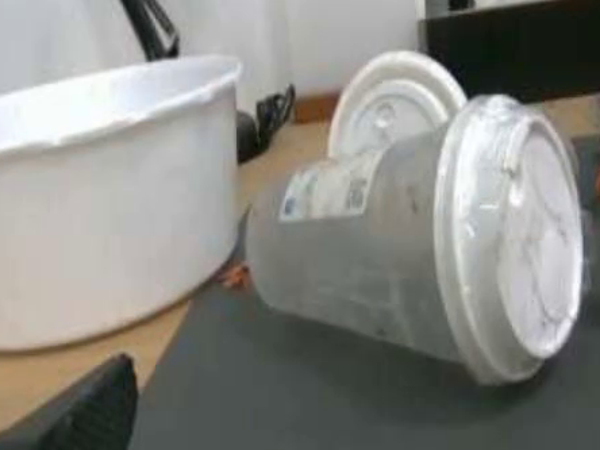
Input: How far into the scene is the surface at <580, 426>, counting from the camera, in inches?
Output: 9.1 in
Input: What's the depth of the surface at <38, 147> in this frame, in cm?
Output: 32.3 cm
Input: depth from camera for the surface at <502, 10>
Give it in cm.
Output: 65.2 cm
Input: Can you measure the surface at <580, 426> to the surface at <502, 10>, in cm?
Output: 48.2 cm
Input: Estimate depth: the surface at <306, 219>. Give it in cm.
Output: 29.6 cm
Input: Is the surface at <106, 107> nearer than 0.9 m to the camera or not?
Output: yes
